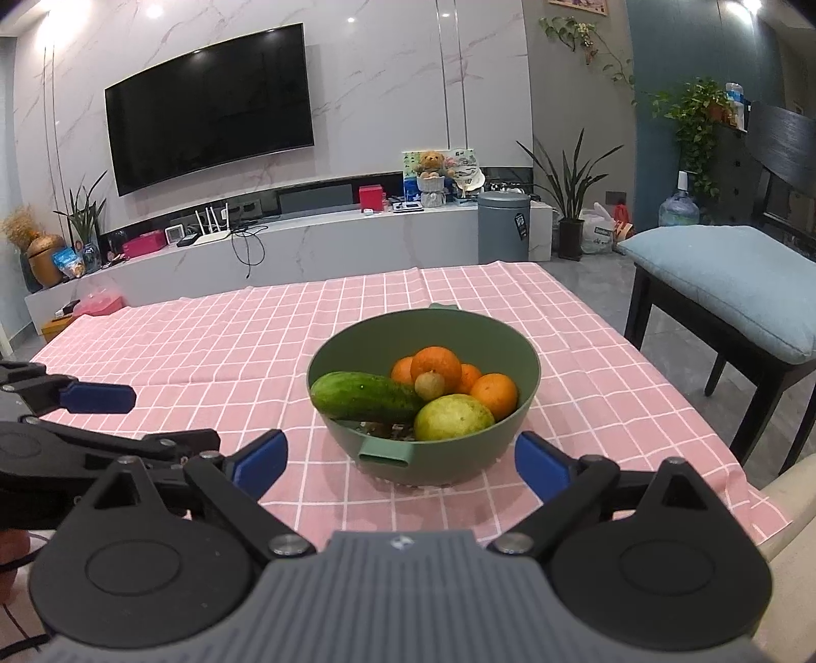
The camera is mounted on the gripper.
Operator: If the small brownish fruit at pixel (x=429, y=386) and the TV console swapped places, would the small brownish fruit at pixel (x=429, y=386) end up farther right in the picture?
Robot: no
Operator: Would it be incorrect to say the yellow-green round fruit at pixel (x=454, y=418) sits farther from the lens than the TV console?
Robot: yes
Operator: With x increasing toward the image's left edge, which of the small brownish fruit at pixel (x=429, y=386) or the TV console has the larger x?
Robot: the TV console
